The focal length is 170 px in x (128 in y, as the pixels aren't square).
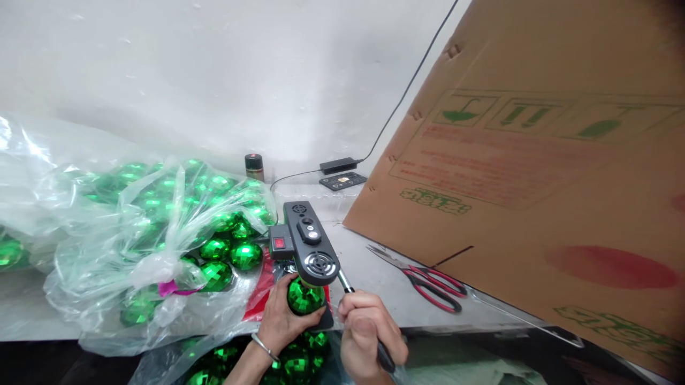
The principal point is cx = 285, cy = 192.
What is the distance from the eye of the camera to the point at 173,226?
0.31 meters

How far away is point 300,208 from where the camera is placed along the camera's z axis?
0.933 feet

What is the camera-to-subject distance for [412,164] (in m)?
0.32

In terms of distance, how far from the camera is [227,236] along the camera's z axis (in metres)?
0.43

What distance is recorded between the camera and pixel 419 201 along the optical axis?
34.8 cm

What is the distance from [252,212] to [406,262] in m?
0.43

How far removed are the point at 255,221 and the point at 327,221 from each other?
0.897ft

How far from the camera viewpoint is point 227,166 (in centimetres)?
71.7

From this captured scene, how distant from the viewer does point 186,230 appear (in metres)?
0.32

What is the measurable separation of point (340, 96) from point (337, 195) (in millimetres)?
441

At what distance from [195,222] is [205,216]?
0.094ft

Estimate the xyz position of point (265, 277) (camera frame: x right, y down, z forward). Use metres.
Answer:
(-0.043, 0.248, 0.367)

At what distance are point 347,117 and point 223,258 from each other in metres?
0.70

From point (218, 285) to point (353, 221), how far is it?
1.249 feet

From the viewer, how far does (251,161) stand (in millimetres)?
569

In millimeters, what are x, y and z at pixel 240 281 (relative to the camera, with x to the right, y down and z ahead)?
(-100, 264, 373)

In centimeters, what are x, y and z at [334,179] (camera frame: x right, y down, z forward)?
(15.7, -5.4, 53.9)

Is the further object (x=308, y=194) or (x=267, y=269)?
(x=308, y=194)

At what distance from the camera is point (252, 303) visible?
328 mm
